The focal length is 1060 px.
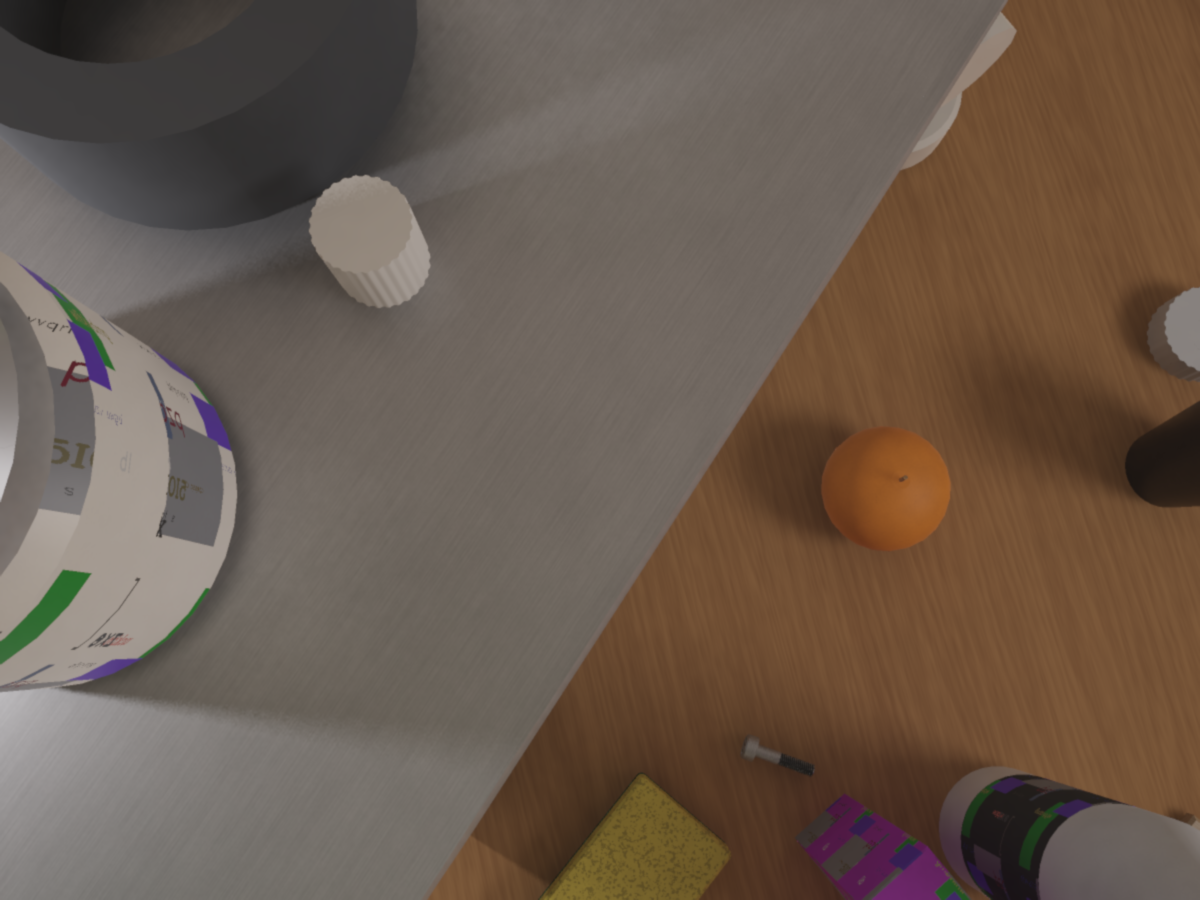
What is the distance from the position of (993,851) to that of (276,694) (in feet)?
1.462

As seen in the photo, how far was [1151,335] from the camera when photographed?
0.696 meters

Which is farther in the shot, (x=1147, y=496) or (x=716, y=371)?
(x=1147, y=496)

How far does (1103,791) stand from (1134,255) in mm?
349

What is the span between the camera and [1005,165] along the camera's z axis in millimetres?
722

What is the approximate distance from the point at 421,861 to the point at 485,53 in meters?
0.201

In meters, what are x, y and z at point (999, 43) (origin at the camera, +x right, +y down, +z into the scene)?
(0.230, -0.234, 0.611)

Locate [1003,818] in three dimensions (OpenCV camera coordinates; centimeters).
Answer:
(21.3, 19.5, 56.0)

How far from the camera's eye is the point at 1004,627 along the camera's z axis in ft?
2.191

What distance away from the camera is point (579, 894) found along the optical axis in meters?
0.613

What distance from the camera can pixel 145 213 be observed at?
260mm

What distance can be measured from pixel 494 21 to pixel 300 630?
0.164 m

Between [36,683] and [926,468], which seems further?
[926,468]

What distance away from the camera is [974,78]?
64.7 centimetres

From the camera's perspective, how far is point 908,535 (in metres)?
0.622

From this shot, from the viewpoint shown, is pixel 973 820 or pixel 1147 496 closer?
pixel 973 820

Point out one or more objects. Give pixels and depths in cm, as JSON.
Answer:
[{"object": "cap", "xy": [370, 241], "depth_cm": 24.2}]

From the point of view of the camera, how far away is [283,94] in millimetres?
228
